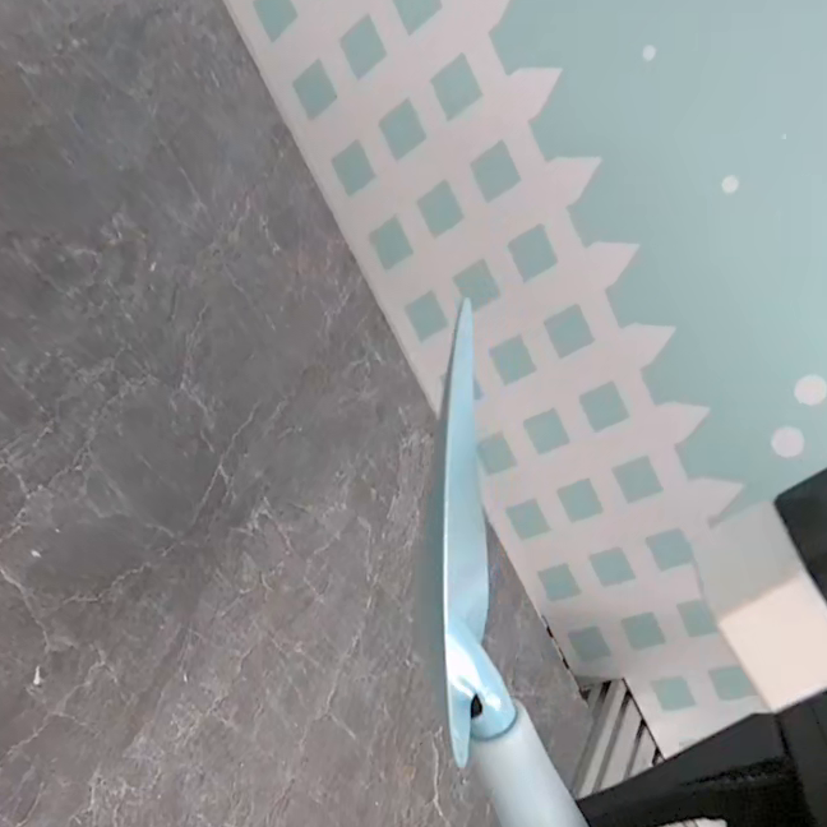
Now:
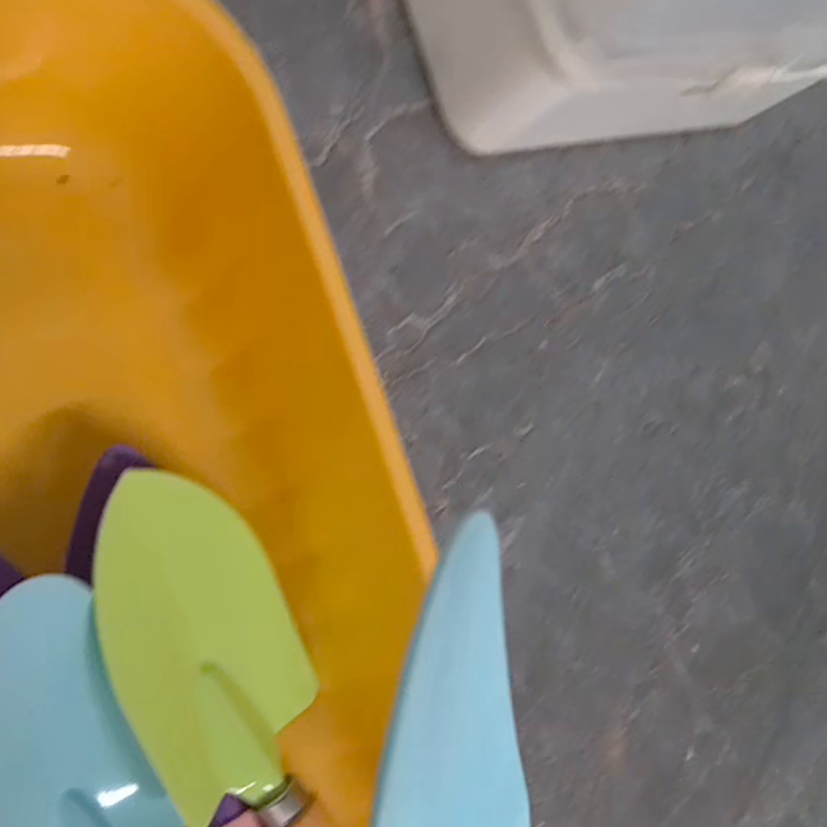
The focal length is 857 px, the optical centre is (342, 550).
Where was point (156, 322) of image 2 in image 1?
out of view
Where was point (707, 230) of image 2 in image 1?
[17, 83]
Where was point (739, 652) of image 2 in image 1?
[110, 552]
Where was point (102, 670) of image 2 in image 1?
out of view
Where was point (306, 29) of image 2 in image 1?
out of view
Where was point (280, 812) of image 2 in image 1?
out of view
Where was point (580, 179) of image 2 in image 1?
out of view
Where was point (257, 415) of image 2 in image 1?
out of view
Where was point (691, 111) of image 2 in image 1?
out of view
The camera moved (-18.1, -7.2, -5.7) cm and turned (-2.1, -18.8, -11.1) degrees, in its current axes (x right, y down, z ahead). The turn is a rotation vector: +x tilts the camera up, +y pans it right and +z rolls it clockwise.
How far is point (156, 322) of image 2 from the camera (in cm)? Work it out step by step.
Same point in image 1: out of view, so can't triangulate
Depth by eye ~ 28.7 cm
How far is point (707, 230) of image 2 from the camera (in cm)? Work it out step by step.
Same point in image 1: (17, 83)
Lens distortion: small, but non-square pixels can throw off triangulation
Depth by eye ~ 49.1 cm
